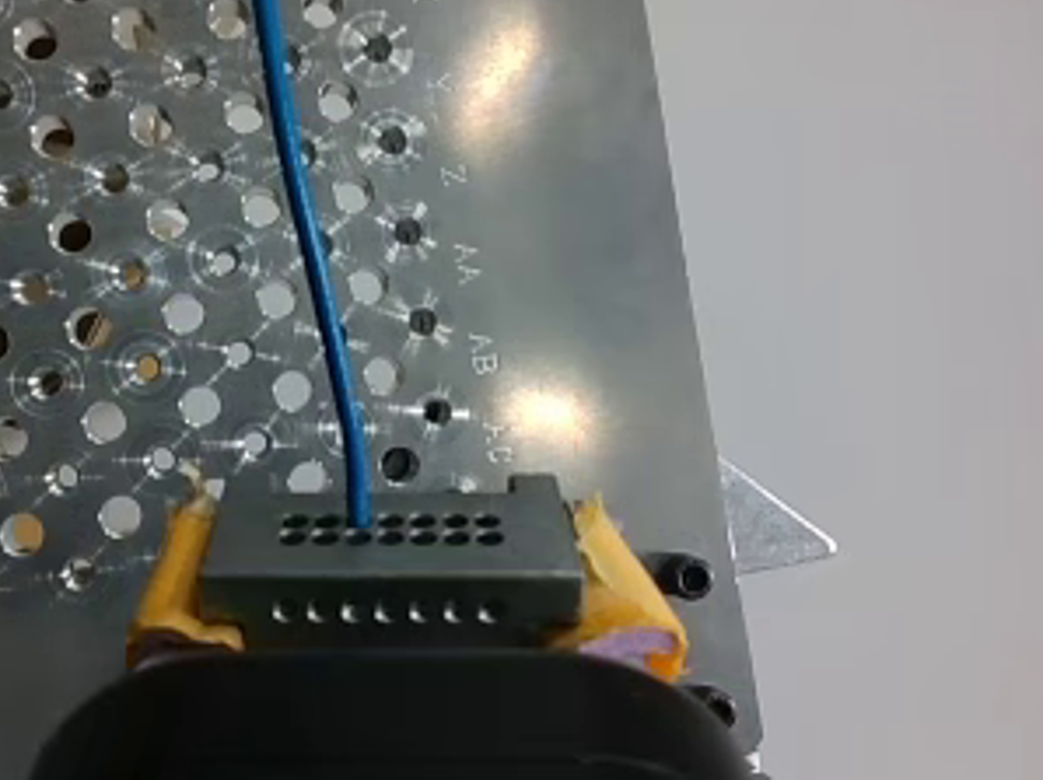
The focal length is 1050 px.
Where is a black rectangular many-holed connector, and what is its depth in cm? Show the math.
Position in the image: (460, 575)
Endpoints: (208, 561), (579, 561)
Size in the image = 579 - 208 = 371 px
Real size: about 4.0 cm
Distance = focal length * real size / size in the image = 1050 * 4.0 / 371 = 11.3 cm
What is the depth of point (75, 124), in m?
0.219
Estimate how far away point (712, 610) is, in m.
0.236
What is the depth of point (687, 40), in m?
0.257
